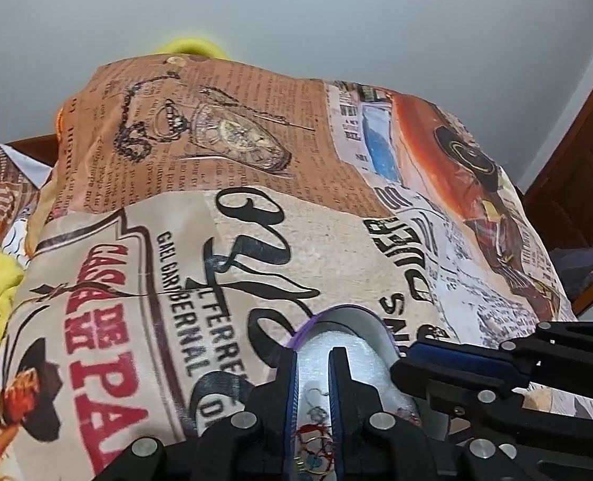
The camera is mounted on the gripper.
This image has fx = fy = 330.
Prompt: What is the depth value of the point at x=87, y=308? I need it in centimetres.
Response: approx. 15 cm

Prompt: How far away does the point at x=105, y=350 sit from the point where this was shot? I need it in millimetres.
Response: approx. 143 mm

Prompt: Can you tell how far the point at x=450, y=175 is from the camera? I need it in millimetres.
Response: approx. 514 mm

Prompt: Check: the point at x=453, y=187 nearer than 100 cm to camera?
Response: yes

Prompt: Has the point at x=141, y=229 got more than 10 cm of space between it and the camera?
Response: yes

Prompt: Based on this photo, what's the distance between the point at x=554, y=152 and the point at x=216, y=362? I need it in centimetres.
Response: approx. 226 cm

